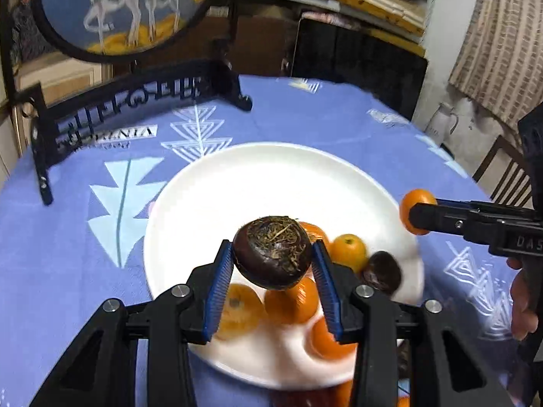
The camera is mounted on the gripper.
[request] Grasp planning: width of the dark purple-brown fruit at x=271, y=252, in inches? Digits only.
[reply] 1.5
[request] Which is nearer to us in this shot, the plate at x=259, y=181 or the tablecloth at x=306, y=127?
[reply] plate
